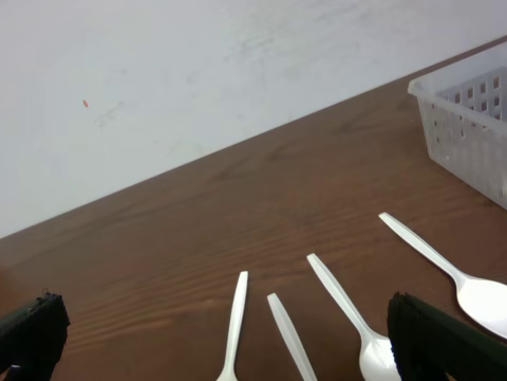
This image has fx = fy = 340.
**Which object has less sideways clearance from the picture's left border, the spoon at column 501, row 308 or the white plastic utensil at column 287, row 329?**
The white plastic utensil.

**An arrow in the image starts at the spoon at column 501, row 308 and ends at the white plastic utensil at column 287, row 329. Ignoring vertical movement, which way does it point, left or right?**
Left.

